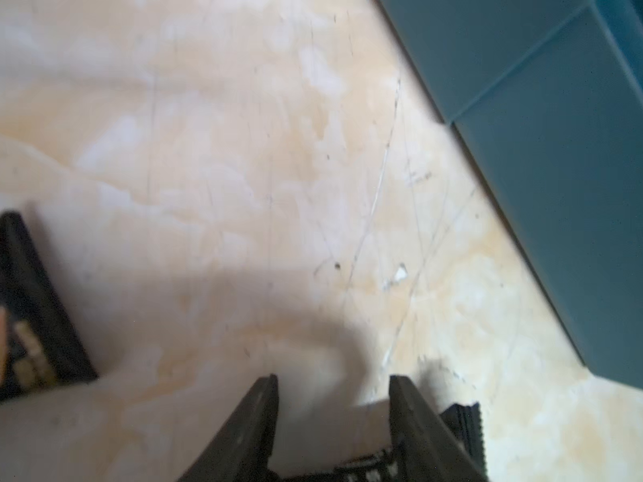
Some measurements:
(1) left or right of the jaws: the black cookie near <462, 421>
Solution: right
